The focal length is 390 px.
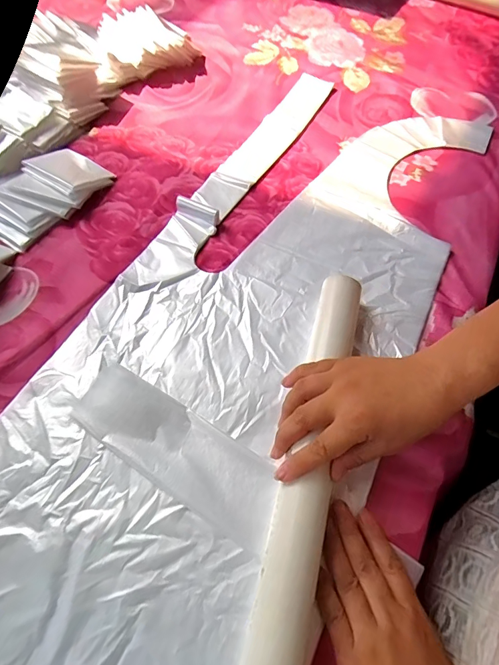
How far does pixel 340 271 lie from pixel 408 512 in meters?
0.233

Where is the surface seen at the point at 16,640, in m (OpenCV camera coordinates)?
(-0.153, 0.201, 0.296)

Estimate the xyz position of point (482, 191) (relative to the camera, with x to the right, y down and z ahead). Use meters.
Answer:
(0.300, -0.183, 0.461)

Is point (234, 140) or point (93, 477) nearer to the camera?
point (93, 477)

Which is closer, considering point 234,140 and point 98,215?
point 98,215

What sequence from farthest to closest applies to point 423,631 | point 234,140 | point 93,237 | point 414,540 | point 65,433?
point 234,140, point 93,237, point 65,433, point 414,540, point 423,631

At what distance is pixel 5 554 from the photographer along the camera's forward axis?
1.037ft

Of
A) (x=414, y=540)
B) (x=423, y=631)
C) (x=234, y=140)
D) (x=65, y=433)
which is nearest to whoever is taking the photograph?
(x=423, y=631)

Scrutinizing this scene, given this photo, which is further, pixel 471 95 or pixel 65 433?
pixel 471 95

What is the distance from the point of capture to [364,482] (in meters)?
0.327

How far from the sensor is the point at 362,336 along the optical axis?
0.381 m

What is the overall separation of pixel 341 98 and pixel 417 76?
138 millimetres

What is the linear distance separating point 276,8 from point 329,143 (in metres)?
0.367

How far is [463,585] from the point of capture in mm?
322

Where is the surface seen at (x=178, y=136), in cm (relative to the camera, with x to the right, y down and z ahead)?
(-9.4, -27.1, 51.5)

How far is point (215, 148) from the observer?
0.503 m

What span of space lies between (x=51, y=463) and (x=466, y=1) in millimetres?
960

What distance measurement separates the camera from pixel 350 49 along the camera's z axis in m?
0.594

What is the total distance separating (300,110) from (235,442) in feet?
1.508

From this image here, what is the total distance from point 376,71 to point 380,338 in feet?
1.546

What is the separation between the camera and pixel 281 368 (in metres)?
0.370

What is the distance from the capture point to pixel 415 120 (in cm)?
51.3

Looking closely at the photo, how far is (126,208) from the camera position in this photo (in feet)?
1.510
